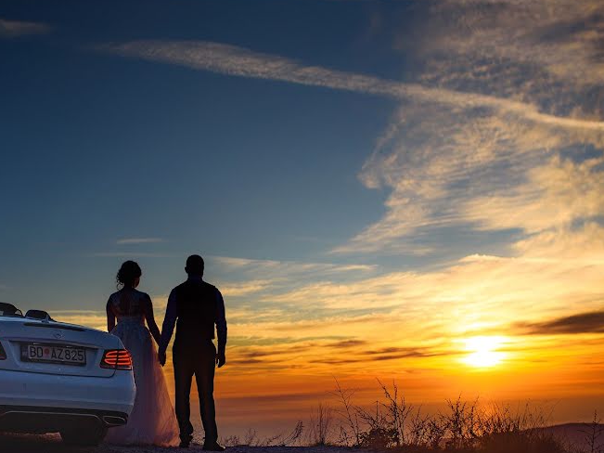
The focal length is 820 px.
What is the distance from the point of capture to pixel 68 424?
25.4 ft

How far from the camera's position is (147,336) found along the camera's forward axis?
10.4m

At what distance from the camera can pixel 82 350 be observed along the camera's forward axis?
7890 mm

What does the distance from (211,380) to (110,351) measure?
192cm

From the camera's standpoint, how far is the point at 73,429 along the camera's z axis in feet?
28.4

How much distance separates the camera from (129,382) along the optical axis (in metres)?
8.19

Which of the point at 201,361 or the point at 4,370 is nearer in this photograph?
the point at 4,370

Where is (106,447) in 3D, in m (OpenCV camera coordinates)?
(-2.16, 2.44, 8.95)

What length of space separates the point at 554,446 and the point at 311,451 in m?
2.98

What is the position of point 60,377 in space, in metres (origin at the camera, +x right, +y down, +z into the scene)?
(-2.26, 1.42, 7.59)

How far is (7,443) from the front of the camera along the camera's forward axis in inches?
337

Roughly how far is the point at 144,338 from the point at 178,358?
2.76 feet

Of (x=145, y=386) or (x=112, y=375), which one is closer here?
(x=112, y=375)

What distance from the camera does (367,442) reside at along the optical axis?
1128 centimetres

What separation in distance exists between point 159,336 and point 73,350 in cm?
242

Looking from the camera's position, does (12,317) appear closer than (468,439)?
Yes

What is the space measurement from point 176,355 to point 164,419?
1183 millimetres

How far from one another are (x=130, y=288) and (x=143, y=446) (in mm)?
1973

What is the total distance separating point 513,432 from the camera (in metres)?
10.4

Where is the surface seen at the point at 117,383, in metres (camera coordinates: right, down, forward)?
(-1.83, 1.56, 8.03)

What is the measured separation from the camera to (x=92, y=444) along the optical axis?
28.6ft
